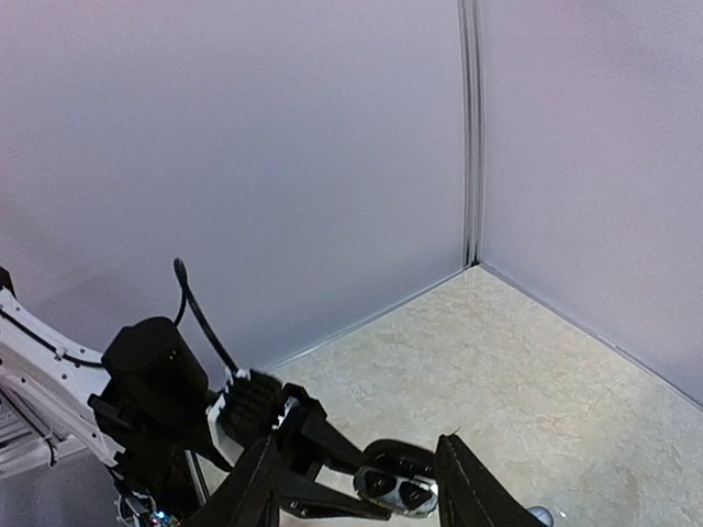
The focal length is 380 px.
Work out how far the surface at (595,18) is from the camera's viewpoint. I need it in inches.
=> 15.7 inches
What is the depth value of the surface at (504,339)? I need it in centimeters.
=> 64.9 centimeters
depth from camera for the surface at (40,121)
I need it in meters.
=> 0.349 meters
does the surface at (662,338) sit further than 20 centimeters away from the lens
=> yes
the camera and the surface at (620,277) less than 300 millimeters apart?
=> no
